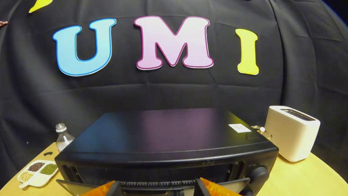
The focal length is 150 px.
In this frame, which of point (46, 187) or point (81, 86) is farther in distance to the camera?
point (81, 86)

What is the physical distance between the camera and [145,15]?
2.019 ft

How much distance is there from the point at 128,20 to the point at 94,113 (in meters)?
0.528

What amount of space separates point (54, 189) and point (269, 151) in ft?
1.652

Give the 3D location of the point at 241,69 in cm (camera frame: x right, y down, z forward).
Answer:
(35.1, -18.3, 73.8)

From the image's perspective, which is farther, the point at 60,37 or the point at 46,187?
the point at 60,37

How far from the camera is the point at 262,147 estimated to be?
0.592 feet

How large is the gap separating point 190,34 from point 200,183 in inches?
27.64

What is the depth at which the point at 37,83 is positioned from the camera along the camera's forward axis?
1.770ft

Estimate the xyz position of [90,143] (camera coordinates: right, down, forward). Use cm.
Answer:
(-12.6, 7.6, 19.7)

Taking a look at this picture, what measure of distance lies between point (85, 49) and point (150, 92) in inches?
15.37

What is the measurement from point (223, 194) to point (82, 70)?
721mm

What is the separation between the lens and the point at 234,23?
692 mm

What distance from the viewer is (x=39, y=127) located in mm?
554

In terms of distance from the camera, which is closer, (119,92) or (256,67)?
(119,92)

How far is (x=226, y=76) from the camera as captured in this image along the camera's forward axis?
728 millimetres

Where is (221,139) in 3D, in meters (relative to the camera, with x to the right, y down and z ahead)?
(0.072, 0.068, 0.210)

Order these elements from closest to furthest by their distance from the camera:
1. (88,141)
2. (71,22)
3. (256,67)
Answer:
(88,141)
(71,22)
(256,67)

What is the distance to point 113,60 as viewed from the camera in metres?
0.625

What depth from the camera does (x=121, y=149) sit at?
18.4cm

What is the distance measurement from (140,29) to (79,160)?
0.655 meters

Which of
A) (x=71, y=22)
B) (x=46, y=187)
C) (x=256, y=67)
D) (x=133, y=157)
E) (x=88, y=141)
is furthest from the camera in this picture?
(x=256, y=67)

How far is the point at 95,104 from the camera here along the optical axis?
2.074ft
